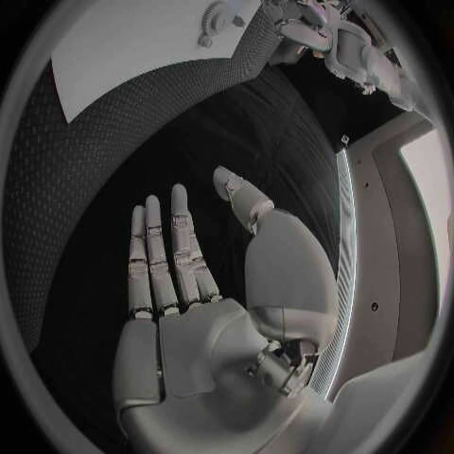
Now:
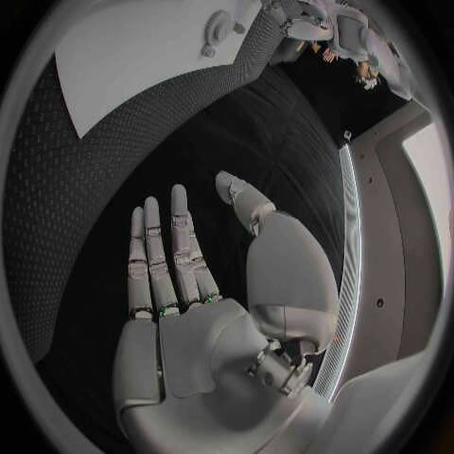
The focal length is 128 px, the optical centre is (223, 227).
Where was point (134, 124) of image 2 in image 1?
[126, 110]
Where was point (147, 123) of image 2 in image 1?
[139, 111]
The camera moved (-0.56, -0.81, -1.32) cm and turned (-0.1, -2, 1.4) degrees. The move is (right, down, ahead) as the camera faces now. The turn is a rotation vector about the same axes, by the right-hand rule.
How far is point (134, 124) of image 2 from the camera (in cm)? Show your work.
Same point in image 1: (126, 110)
Lens distortion: too large to triangulate
Depth by eye ~ 14.9 cm
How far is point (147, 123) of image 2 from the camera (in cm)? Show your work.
Same point in image 1: (139, 111)
Lens distortion: too large to triangulate
Depth by eye ~ 17.4 cm
